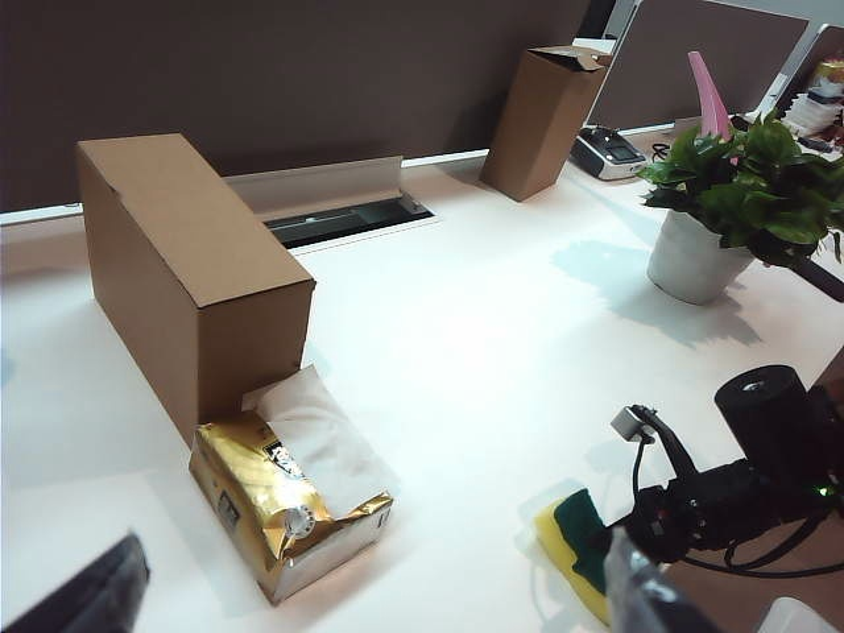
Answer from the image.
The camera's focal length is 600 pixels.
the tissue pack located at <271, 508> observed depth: 42.7 cm
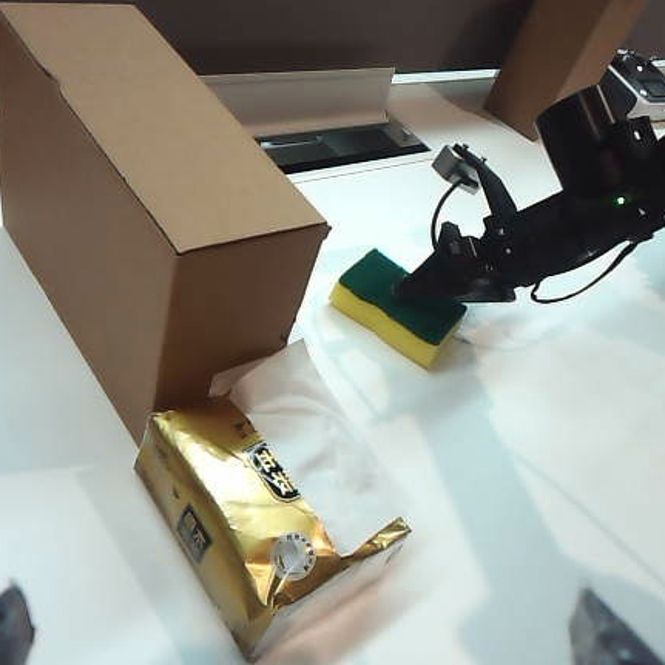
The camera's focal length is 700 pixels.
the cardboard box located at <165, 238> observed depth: 32.9 cm
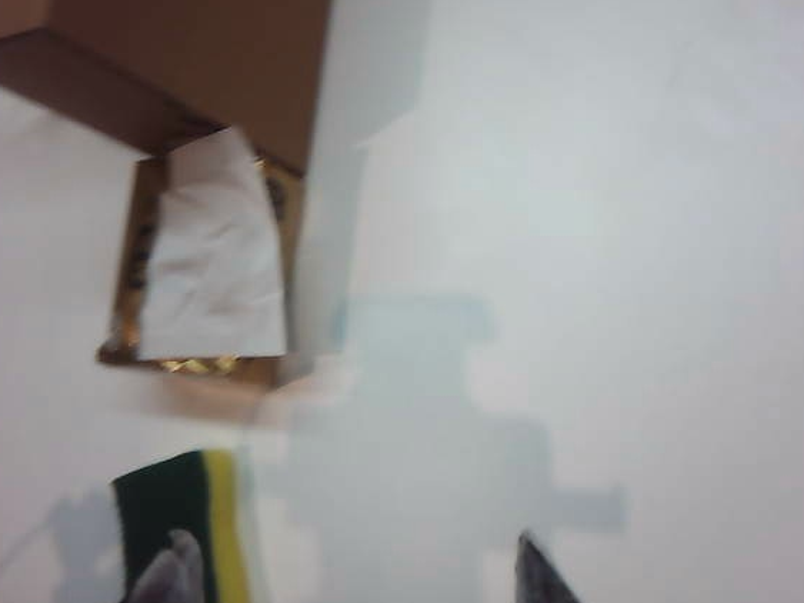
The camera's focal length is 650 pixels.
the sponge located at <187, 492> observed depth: 38.0 cm
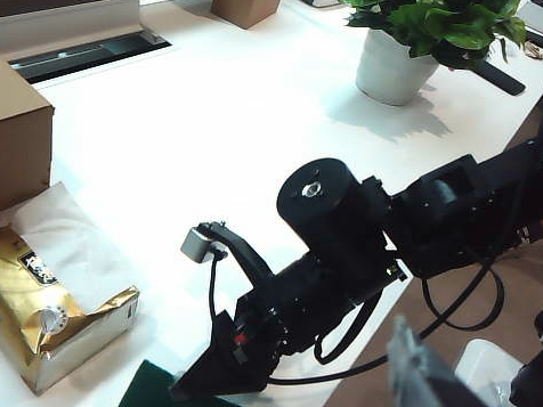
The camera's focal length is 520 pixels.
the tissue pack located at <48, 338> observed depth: 40.8 cm
